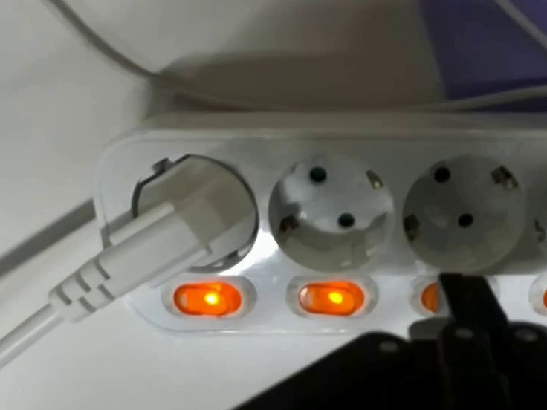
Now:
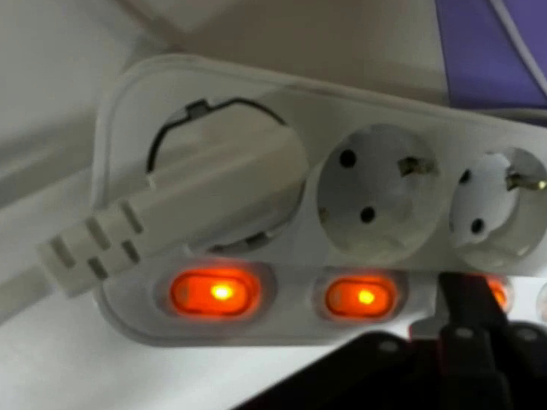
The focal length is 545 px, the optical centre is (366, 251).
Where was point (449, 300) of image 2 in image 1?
on the gripper
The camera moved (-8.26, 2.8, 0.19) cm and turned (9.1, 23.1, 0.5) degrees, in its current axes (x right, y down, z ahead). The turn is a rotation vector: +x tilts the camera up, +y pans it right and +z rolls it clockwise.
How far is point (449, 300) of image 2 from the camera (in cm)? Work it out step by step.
In image 1: it moves with the camera, so can't triangulate
Depth ≈ 15.0 cm
